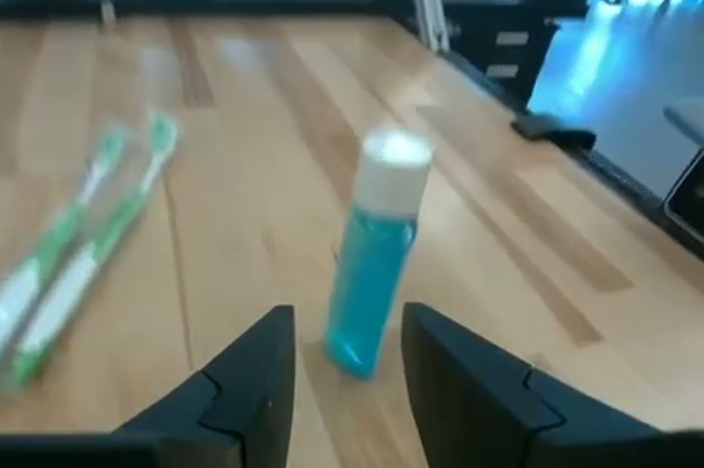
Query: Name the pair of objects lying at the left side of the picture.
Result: two green and white toothbrushes
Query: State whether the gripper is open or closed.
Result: open
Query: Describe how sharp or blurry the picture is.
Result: blurry overall
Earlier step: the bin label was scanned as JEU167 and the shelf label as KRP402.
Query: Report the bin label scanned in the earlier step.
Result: JEU167
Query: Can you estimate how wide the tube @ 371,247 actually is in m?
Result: 0.022 m
